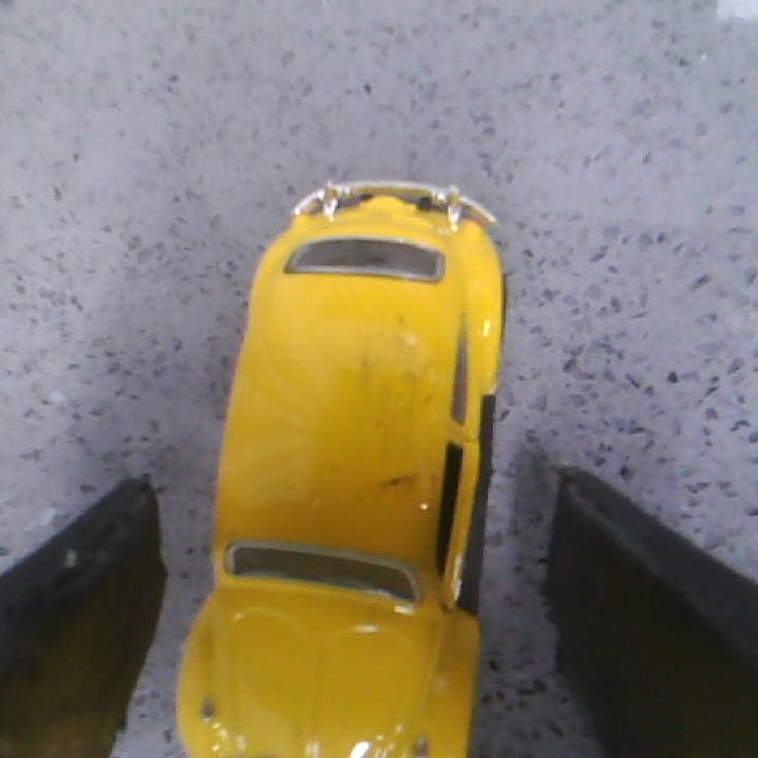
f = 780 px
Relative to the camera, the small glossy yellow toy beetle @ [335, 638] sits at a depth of 11.5 cm.
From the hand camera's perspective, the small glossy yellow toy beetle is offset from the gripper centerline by 0.9 cm down.
